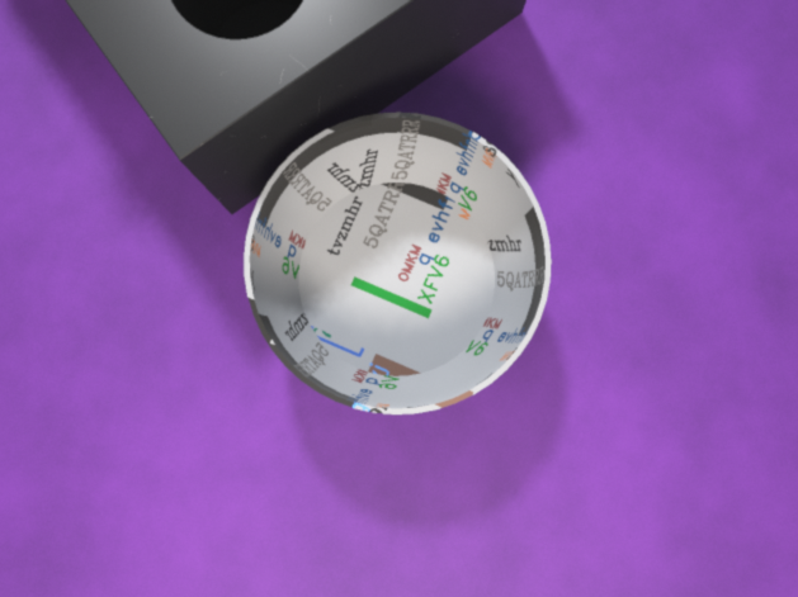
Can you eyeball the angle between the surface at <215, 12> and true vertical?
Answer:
0 degrees
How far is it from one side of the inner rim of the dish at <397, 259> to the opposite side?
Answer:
0.110 m
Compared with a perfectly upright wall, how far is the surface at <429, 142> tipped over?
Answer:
12 degrees
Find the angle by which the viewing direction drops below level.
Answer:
83 degrees
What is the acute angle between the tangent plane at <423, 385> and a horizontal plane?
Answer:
67 degrees
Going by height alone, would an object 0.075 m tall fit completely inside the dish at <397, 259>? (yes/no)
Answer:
no
